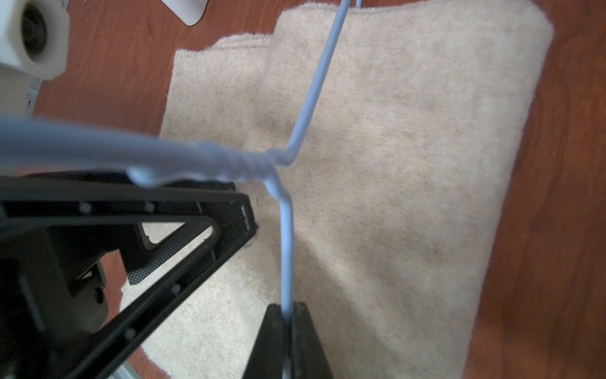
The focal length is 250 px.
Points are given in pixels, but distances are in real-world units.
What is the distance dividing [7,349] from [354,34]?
0.630ft

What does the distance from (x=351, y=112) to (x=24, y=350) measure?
16.0 cm

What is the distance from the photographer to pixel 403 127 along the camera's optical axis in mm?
138

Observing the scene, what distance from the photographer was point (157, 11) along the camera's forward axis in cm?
31.1

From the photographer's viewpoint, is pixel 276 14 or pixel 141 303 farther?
pixel 276 14

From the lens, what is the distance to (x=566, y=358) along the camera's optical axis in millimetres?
137

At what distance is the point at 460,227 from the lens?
133 mm

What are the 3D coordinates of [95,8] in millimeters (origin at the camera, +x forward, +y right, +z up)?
(380, -348, 283)

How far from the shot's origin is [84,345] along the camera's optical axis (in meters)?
0.074

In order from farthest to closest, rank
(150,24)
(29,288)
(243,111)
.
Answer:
(150,24)
(243,111)
(29,288)

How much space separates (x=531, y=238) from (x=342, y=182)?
0.107 m

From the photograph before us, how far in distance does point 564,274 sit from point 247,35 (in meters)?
0.283

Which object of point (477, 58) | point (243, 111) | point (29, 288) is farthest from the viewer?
point (243, 111)

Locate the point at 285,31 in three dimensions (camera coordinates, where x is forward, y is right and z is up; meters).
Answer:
(0.166, -0.012, 0.102)

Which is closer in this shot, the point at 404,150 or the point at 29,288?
the point at 29,288

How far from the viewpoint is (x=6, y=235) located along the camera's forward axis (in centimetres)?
6.3

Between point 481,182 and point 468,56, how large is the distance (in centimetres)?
5.9

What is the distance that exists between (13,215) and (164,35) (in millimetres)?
319

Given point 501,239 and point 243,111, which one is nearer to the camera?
point 501,239

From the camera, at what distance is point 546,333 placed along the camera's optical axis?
0.460ft

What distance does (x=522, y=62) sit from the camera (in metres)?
0.122

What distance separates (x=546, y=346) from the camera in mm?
140

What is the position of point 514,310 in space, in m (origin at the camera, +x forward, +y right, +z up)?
(0.146, 0.115, -0.061)
